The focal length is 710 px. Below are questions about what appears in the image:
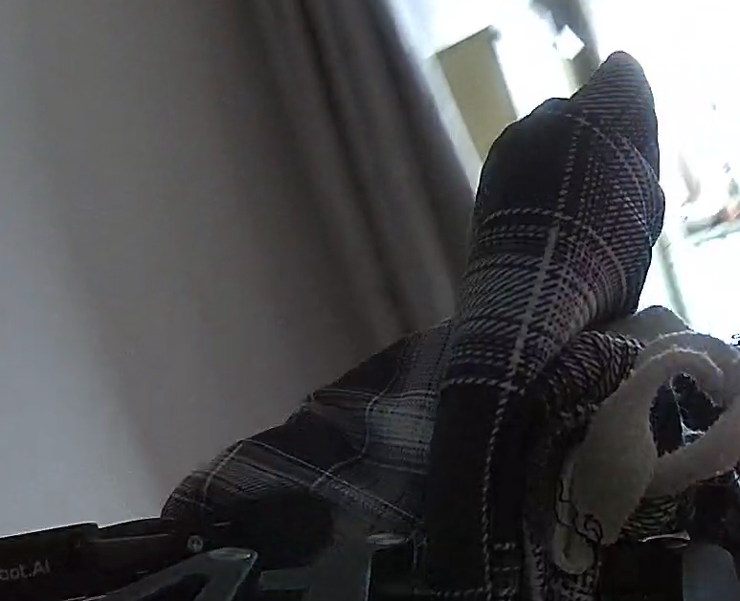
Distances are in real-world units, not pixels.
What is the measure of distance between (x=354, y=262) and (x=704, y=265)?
184.6cm

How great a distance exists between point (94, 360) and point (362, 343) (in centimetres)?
63.1

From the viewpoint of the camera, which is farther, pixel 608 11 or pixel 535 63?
pixel 608 11

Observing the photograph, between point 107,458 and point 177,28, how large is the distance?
35.11 inches

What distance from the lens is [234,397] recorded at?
51.47 inches

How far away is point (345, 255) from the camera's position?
4.749 ft

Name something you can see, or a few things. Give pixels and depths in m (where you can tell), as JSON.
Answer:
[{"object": "grey curtain", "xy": [337, 82], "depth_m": 1.424}, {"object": "plaid garment", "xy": [557, 274]}]

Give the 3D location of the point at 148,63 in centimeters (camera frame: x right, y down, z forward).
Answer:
(-46.8, -47.7, 135.6)

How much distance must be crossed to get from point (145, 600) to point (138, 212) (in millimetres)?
1264

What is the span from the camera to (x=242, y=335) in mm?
1357

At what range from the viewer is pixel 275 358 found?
4.593ft

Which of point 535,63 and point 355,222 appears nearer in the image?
point 355,222

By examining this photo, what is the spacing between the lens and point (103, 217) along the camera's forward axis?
1210 millimetres

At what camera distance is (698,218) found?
2.687 metres

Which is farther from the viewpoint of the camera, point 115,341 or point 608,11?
point 608,11

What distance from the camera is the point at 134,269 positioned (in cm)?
122.9

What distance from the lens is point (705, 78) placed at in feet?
8.457

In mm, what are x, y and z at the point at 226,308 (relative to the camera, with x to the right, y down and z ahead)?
(-277, 13, 1350)
